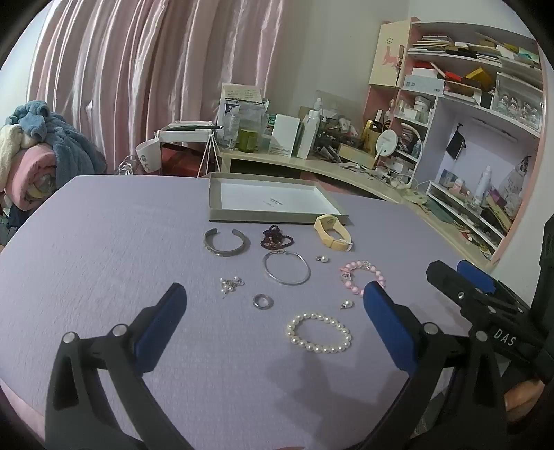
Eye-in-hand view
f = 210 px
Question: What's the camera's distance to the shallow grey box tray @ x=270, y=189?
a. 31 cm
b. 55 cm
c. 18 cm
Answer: b

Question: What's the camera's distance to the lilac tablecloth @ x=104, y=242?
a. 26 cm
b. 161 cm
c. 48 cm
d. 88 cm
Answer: a

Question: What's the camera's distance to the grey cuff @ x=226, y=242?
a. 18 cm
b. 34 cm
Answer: b

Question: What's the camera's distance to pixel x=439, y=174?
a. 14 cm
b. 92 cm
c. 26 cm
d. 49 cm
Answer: b

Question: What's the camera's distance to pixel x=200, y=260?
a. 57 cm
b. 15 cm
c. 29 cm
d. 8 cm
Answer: c

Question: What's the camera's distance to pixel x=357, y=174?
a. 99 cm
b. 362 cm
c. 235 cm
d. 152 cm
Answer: a

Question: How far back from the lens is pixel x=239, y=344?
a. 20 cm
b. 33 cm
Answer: a

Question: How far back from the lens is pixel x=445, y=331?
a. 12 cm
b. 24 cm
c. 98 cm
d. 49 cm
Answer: b

